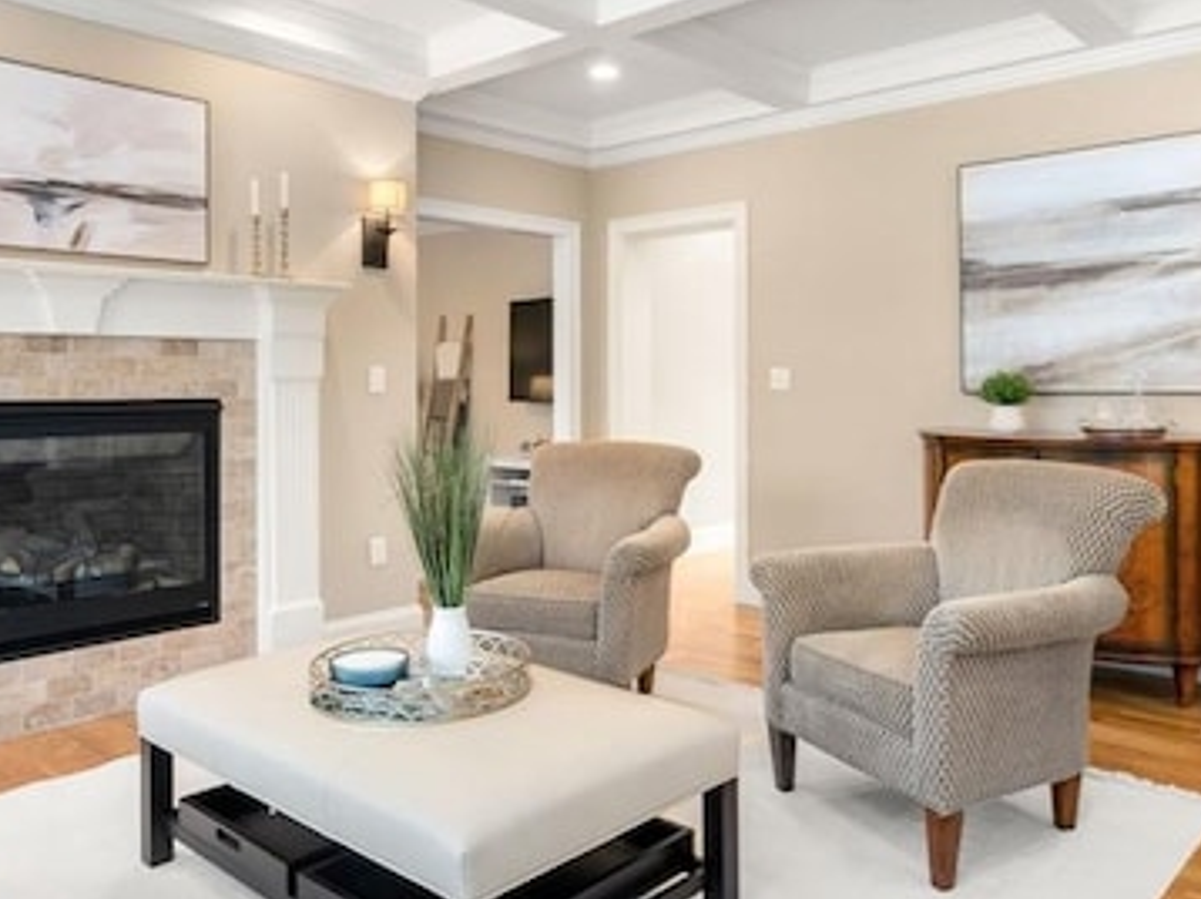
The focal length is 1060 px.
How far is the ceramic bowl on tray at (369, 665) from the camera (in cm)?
233.8
